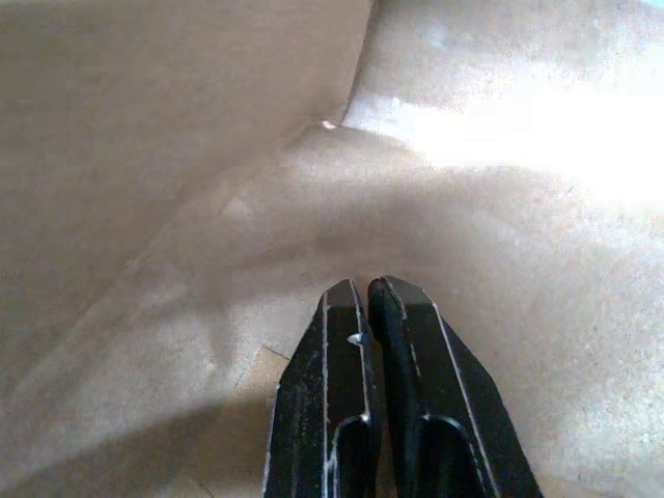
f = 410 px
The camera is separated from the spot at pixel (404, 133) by one hundred thirty-five millimetres.
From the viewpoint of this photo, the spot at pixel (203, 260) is one hundred eight millimetres away.
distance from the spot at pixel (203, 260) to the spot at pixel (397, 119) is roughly seventy-eight millimetres
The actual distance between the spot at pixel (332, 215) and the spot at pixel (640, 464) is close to ninety-one millimetres.
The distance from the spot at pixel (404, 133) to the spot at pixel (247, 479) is one hundred nine millimetres.
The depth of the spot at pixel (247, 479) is eighty-one millimetres.
